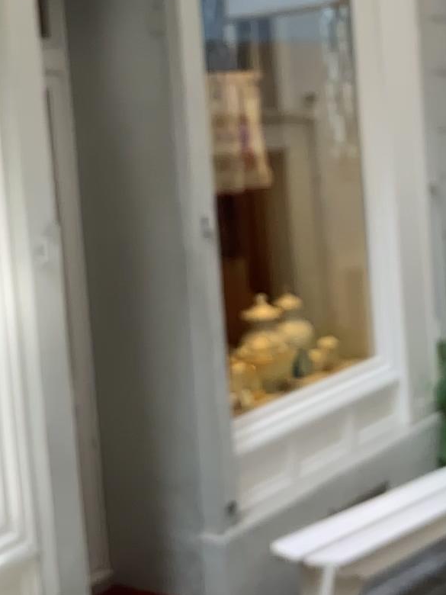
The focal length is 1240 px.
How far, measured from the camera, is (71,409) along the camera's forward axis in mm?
4620

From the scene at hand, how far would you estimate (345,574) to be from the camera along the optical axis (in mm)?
4550

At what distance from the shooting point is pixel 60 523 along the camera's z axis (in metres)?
3.86

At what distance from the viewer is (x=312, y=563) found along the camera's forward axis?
451 cm

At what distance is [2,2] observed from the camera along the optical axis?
356 cm

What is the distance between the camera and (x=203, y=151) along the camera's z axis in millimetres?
4414

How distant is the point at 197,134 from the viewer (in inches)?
172

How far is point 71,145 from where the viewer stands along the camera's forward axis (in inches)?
183
